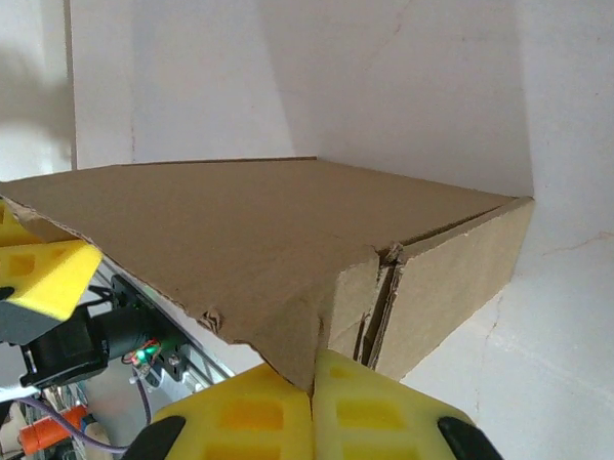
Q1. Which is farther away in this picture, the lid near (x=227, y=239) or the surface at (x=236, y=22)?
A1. the surface at (x=236, y=22)

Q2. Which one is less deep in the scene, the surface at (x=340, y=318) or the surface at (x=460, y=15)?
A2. the surface at (x=340, y=318)

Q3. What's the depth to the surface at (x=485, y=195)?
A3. 216 mm

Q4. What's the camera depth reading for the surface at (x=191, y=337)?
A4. 494 mm

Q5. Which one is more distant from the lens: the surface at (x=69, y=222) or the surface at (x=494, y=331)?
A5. the surface at (x=494, y=331)

